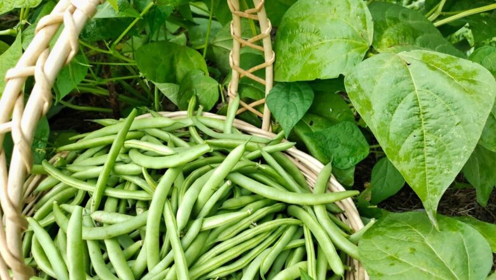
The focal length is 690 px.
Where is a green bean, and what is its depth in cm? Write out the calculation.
Location: (287, 194)
Endpoints: (227, 179), (356, 194)
Apparent size = sqrt((356 - 227)^2 + (194 - 179)^2) = 130 px
Physical size ≈ 12.6 cm
Depth = focal length * physical size / apparent size = 690 * 12.6 / 130 = 66.9 cm
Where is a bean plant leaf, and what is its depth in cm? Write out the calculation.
Location: (168, 61)
Endpoints: (136, 60), (206, 63)
Apparent size = sqrt((206 - 136)^2 + (63 - 60)^2) = 70 px
Physical size ≈ 8.4 cm
Depth = focal length * physical size / apparent size = 690 * 8.4 / 70 = 82.8 cm
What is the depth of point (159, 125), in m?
0.736
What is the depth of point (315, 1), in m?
0.733
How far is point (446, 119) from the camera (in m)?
0.620
